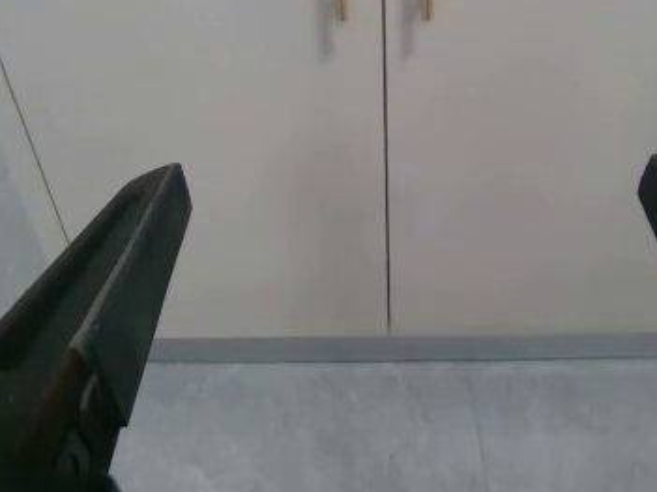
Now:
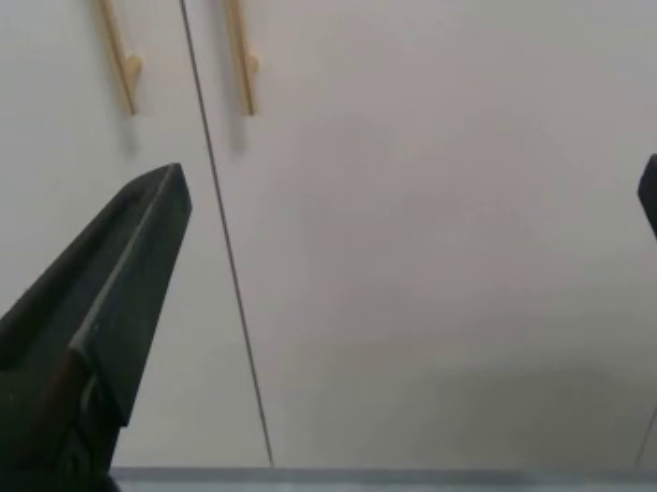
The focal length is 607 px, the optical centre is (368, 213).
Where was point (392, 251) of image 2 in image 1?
[509, 132]
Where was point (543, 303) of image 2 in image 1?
[616, 176]
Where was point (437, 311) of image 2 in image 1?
[536, 184]
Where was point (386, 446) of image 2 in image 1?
[483, 312]
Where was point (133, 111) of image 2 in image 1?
[342, 17]
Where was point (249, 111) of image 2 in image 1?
[426, 16]
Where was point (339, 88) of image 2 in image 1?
[487, 2]
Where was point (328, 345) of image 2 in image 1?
[451, 215]
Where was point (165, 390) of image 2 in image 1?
[318, 259]
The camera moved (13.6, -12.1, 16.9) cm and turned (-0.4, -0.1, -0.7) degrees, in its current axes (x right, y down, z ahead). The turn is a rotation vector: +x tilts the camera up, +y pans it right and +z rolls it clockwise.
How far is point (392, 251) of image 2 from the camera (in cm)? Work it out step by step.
Same point in image 1: (509, 132)
Lens distortion: small
Without the rotation = (509, 132) rotated by (0.4, 0.1, 0.7) degrees = (511, 129)
Disparity in y = 129 - 251 = -122 px
Pixels from centre = 129 - 213 = -84 px
Depth = (focal length * move down - pixels from centre * move ahead) / disparity = (607 * (-12.1) - (-84) * 16.9) / (-122) = (-7344.7 - (-1419.6)) / (-122) = -5925.1 / (-122) = 48.6 cm
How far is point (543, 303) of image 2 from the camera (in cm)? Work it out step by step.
Same point in image 1: (616, 176)
Lens distortion: small
Without the rotation = (616, 176) rotated by (0.4, 0.1, 0.7) degrees = (618, 175)
Disparity in y = 175 - 303 = -128 px
Pixels from centre = 175 - 213 = -38 px
Depth = (focal length * move down - pixels from centre * move ahead) / disparity = (607 * (-12.1) - (-38) * 16.9) / (-128) = (-7344.7 - (-642.2)) / (-128) = -6702.5 / (-128) = 52.4 cm
